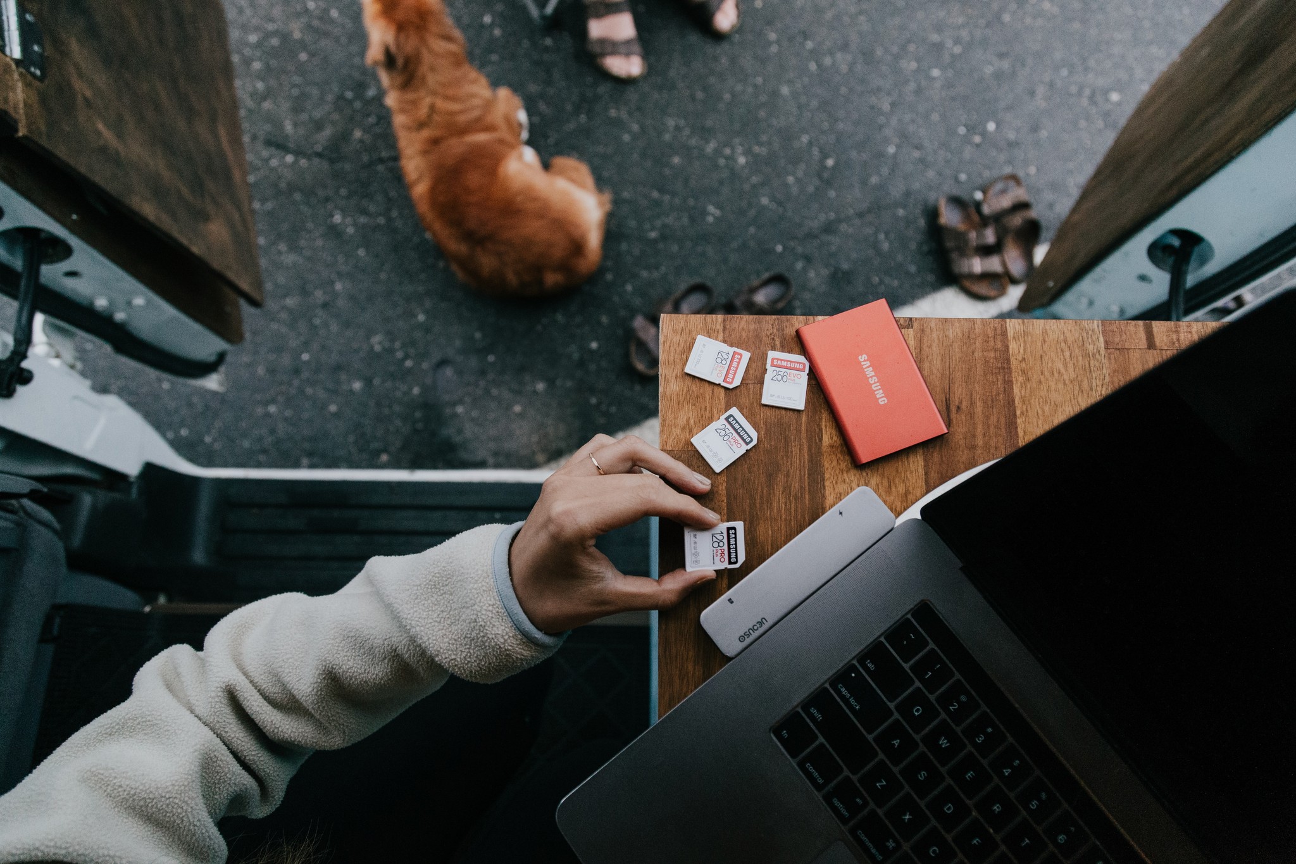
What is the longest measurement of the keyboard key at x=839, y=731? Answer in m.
Probably 0.043 m.

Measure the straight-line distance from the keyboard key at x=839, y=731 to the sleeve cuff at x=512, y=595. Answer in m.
Roughly 0.181 m in a straight line.

